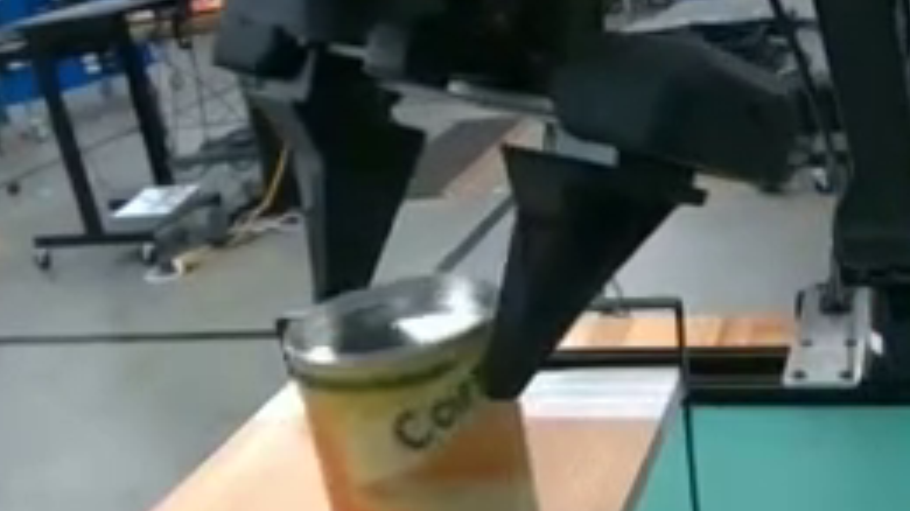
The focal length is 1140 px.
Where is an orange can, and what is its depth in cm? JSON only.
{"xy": [425, 446], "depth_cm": 33.4}
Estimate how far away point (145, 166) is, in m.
5.176
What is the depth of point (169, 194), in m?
4.640
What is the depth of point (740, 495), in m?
0.679
